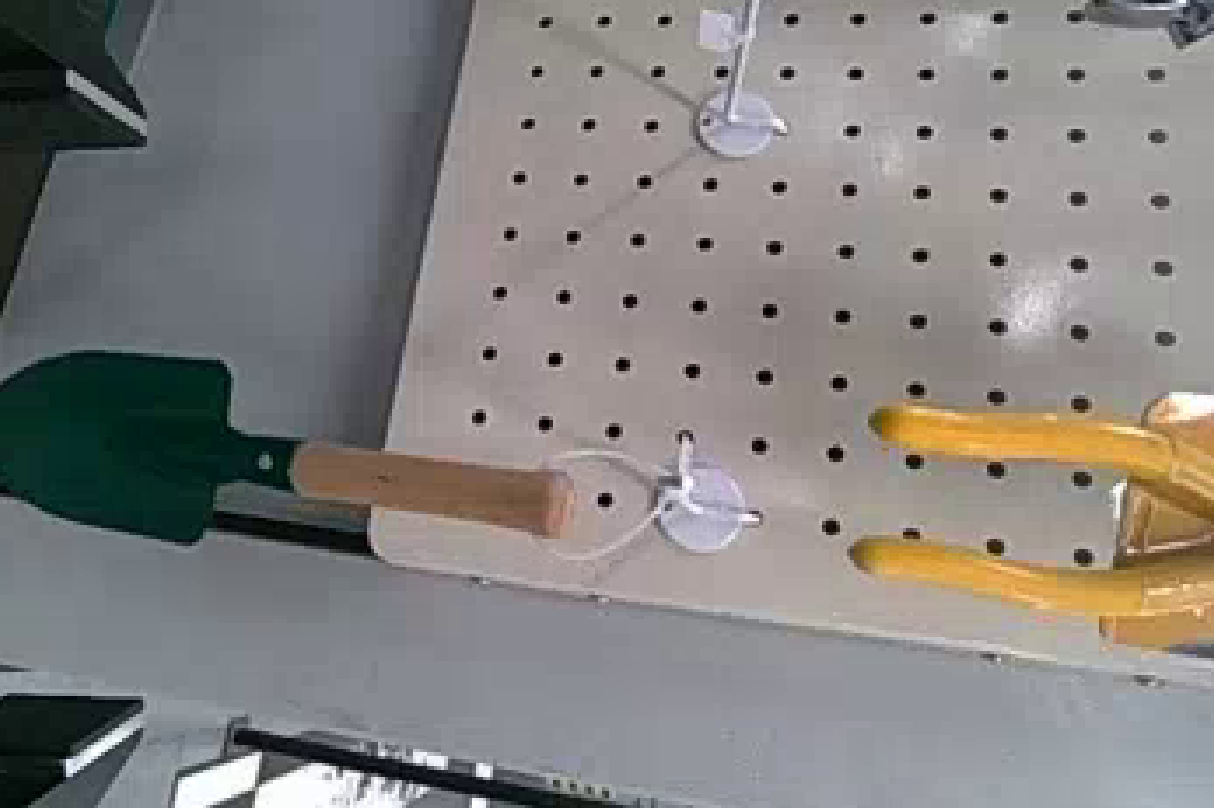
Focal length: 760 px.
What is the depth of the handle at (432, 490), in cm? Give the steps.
True size ≈ 8.5 cm
Edges: (290, 473), (572, 507)
Size in pixels = √((572 − 290)² + (507 − 473)²) = 284 px
Distance from the camera = focal length × true size ÷ size in pixels = 760 × 8.5 ÷ 284 = 22.7 cm
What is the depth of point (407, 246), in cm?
38.7
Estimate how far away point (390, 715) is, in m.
0.329
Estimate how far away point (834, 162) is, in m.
0.326
